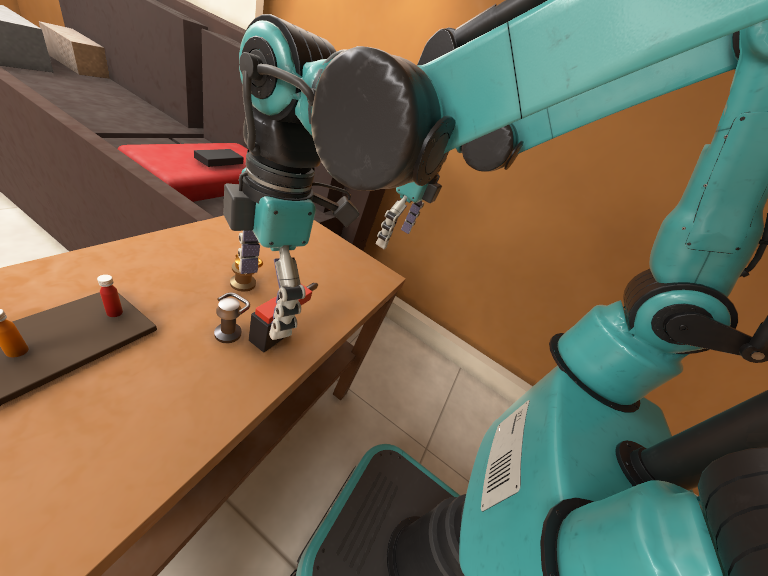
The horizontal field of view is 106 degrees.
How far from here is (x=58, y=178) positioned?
3.772ft

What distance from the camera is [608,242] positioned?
4.144ft

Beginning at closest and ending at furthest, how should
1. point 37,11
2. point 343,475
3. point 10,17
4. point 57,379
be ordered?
point 57,379 < point 343,475 < point 10,17 < point 37,11

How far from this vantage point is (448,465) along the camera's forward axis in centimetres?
129.2

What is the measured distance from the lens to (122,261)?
0.630 m

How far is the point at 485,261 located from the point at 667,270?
114.8cm

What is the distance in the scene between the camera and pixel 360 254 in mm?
983

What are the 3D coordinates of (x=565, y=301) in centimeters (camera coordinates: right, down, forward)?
(89.7, 6.7, 144.3)

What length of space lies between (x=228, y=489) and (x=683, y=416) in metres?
1.952

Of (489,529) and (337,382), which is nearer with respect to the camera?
(489,529)

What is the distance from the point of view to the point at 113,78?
1694 millimetres

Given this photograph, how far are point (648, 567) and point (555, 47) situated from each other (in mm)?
351

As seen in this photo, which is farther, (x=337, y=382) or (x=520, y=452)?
(x=337, y=382)

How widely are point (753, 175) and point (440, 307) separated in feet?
4.849

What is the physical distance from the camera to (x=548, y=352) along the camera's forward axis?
1.591m

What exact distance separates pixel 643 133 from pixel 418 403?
1.453 m

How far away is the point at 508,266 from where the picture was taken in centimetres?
150.5

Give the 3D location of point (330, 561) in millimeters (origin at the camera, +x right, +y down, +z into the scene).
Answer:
(-137, 699, 746)

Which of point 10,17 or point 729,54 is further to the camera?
point 10,17

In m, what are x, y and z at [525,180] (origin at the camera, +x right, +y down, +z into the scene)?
(0.637, -0.484, 1.314)

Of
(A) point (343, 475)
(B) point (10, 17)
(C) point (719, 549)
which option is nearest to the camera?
(C) point (719, 549)

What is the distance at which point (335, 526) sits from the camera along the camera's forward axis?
803 millimetres

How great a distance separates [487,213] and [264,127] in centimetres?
137.3
